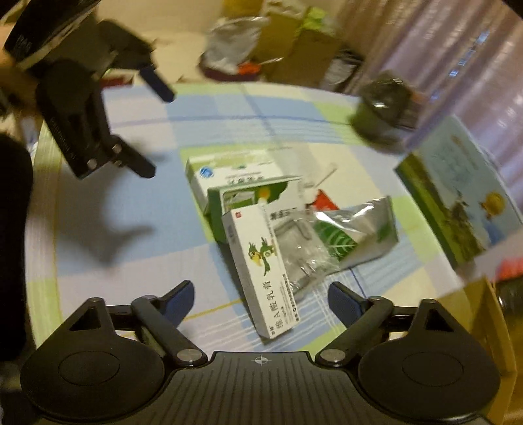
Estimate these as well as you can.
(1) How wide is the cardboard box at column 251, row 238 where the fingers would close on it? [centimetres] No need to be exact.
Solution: 4
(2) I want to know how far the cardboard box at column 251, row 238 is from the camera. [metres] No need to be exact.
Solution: 0.21
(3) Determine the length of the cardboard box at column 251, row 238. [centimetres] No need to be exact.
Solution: 12
